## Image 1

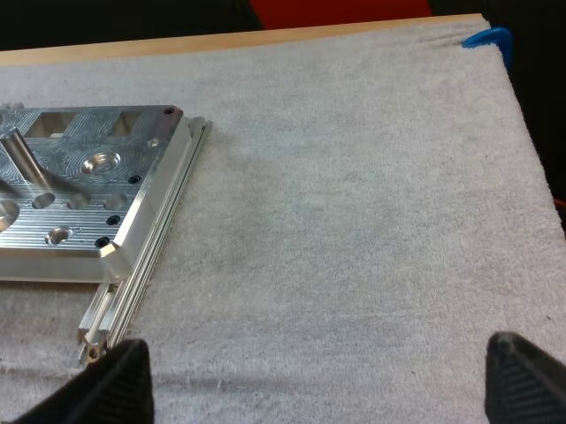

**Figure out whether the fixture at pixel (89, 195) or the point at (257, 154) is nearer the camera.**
The fixture at pixel (89, 195), it seems.

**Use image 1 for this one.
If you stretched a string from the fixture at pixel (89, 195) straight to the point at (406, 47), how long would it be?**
About 40.7 centimeters.

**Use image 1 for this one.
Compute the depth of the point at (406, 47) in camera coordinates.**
Approximately 63.9 centimeters.

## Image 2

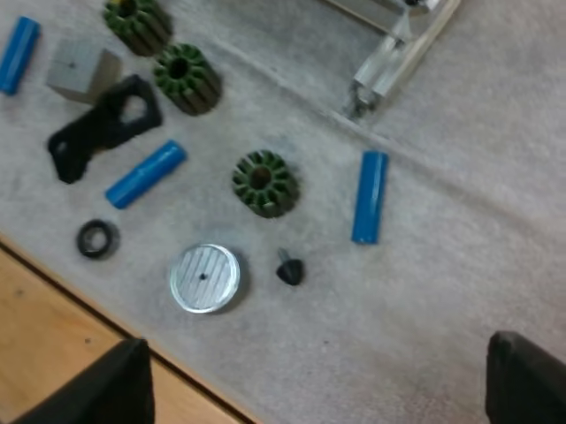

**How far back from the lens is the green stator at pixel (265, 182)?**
36.9 centimeters.

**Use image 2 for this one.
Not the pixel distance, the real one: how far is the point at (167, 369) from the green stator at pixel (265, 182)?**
About 15.1 centimeters, straight-line.

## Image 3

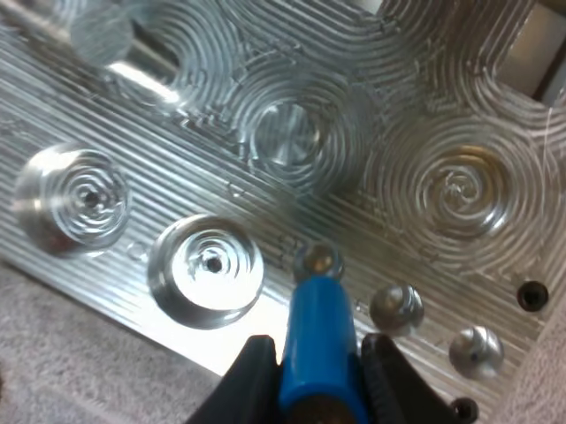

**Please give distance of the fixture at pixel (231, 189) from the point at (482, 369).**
About 10.7 centimeters apart.

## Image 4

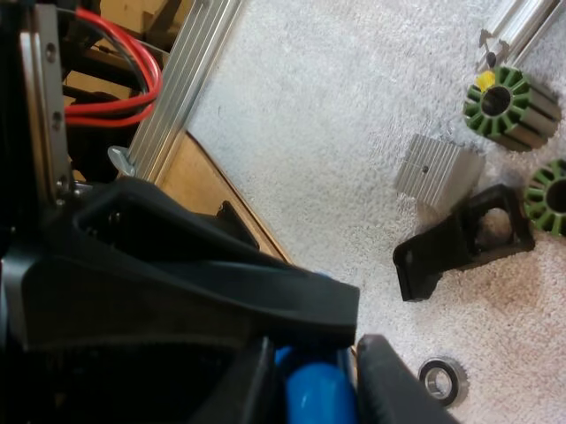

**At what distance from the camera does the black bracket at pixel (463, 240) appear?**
It's 33.3 centimeters away.

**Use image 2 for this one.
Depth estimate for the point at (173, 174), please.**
Estimated at 41.5 centimeters.

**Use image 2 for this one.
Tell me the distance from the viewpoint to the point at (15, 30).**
45.0 centimeters.

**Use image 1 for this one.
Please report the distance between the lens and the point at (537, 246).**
Looks like 41.2 centimeters.

